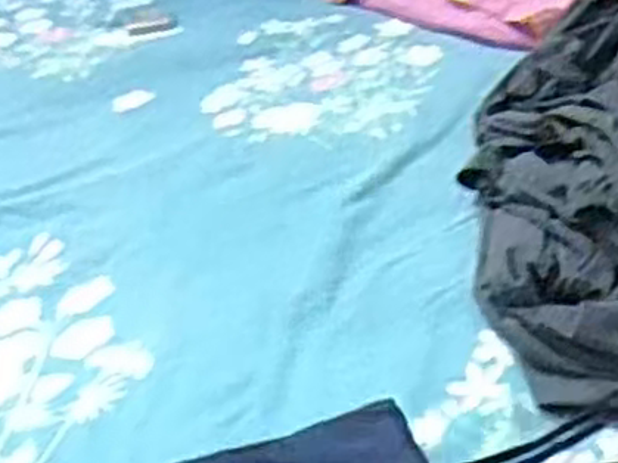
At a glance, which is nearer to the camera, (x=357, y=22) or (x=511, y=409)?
(x=511, y=409)

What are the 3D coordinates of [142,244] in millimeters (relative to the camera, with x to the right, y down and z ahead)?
(-130, 10, 827)

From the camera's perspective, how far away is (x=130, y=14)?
1.332m

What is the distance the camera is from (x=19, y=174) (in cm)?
99.8

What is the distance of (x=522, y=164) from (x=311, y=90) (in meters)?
0.356

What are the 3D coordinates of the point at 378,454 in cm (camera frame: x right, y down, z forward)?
(3.6, 11.4, 51.8)

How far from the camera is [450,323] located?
67.4 cm

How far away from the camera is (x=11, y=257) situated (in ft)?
2.782

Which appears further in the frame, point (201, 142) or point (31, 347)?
point (201, 142)

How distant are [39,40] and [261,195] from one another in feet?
1.711

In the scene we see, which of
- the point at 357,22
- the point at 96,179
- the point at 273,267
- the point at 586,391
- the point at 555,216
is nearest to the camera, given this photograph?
the point at 586,391

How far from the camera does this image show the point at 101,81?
1.144 meters

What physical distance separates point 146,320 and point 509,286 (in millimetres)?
264

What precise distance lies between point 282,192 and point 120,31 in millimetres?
502

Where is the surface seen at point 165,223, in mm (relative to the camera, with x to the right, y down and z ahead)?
(-114, -7, 847)

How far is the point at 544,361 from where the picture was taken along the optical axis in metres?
0.596

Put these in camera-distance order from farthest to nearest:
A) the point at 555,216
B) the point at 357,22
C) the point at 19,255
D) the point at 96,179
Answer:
the point at 357,22 > the point at 96,179 > the point at 19,255 > the point at 555,216

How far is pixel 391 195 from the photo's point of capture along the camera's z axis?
838mm

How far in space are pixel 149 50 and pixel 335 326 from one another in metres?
0.605

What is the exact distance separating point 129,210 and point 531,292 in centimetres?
39.5

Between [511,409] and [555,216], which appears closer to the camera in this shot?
[511,409]

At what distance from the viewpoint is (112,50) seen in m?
1.210

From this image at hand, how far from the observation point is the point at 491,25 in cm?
106.5
